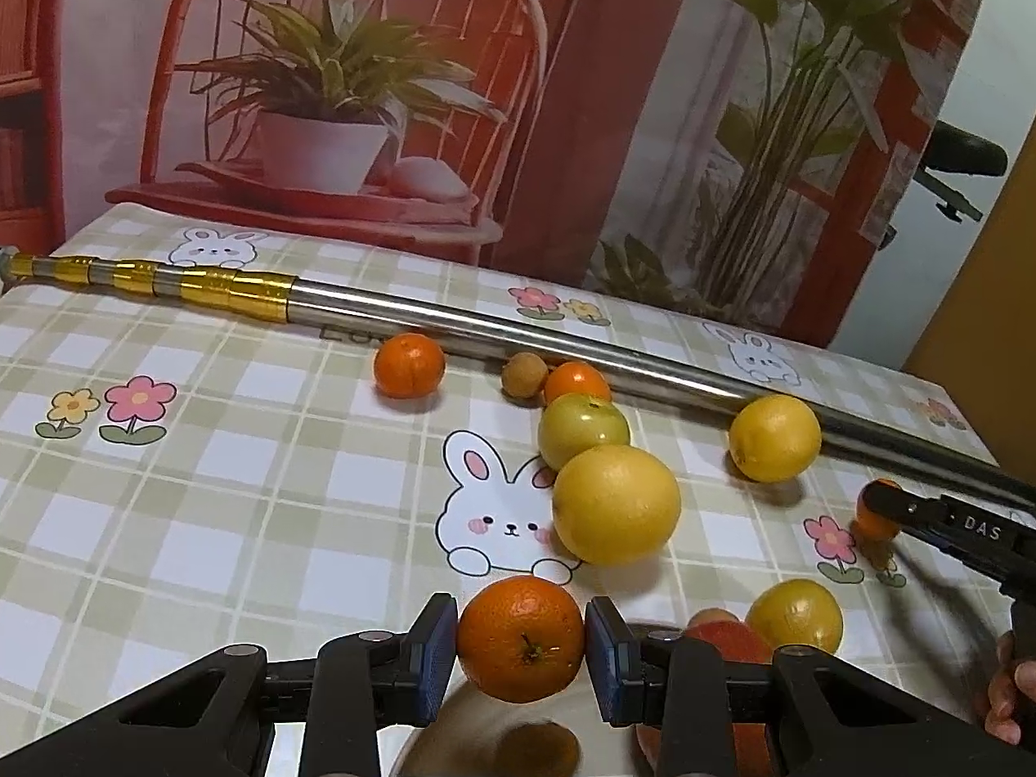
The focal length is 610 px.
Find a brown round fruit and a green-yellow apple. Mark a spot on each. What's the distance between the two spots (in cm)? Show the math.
Brown round fruit: pixel (526, 375), depth: about 35.5 cm
Green-yellow apple: pixel (583, 428), depth: about 29.8 cm
Difference in the image plane: about 4.4 cm
Depth difference = 35.5 - 29.8 = 5.7 cm
Distance = sqrt(difference in the image plane^2 + depth difference^2) = sqrt(4.4^2 + 5.7^2) = 7.2 cm
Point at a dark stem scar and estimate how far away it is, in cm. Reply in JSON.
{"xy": [532, 651], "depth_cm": 13.5}
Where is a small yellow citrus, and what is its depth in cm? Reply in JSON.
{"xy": [796, 617], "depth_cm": 23.8}
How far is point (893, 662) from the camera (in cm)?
28.2
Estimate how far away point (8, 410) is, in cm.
24.7
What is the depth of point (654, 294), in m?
0.74
